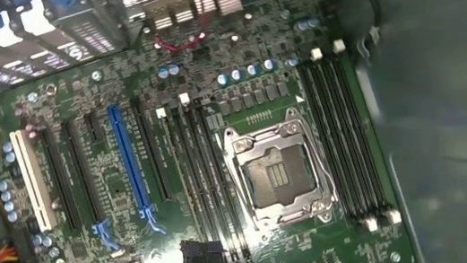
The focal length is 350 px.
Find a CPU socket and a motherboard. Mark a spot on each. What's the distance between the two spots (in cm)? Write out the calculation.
CPU socket: pixel (282, 180), depth: about 30.1 cm
Motherboard: pixel (235, 140), depth: about 30.1 cm
Offset across the image: about 5.4 cm
Depth offset = 30.1 - 30.1 = 0.0 cm
Distance = sqrt(offset across the image^2 + depth offset^2) = sqrt(5.4^2 + 0.0^2) = 5.4 cm
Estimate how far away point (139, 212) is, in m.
0.291
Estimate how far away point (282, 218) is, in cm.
29.9
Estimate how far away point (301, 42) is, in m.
0.305
